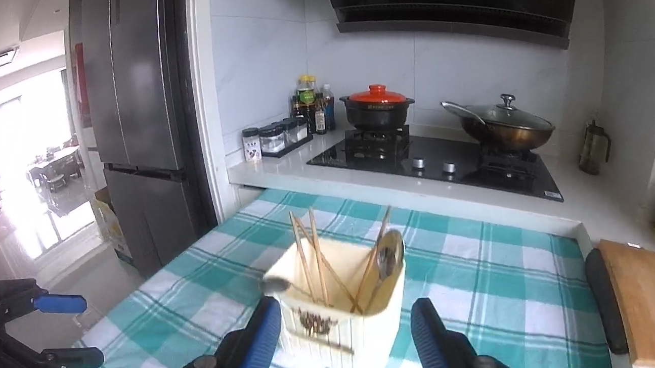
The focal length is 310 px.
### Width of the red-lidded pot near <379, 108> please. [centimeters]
~20.5 cm

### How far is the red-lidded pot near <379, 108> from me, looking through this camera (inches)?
~36.4 in

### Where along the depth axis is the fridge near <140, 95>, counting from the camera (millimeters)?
~915 mm

